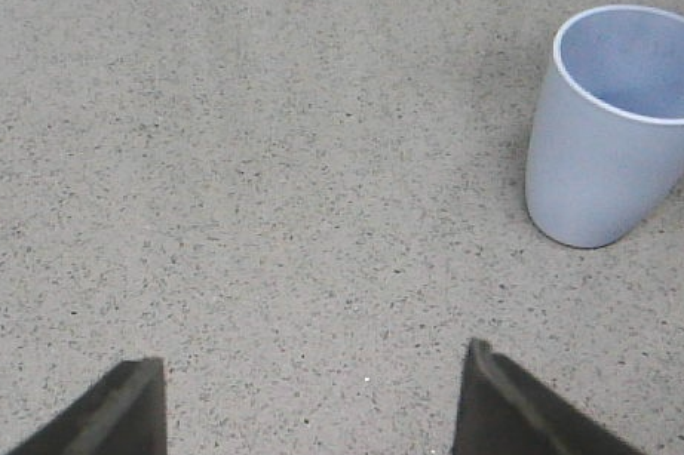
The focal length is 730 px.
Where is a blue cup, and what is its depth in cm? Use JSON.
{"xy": [632, 97], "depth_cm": 36.9}
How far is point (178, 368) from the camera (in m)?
0.344
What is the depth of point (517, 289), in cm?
37.0
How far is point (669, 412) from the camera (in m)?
0.331
